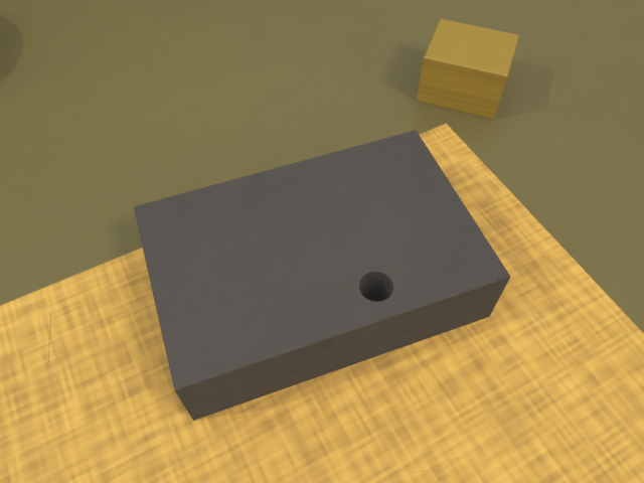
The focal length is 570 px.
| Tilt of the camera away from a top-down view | 35 deg |
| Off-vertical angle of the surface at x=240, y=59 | 90 deg |
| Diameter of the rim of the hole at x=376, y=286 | 1.4 centimetres |
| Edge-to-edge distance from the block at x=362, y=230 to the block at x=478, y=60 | 5.9 centimetres |
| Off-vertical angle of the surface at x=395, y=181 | 90 deg |
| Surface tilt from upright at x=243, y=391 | 0 deg |
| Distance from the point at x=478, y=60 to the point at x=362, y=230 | 13.4 centimetres |
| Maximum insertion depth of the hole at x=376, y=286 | 2.2 centimetres |
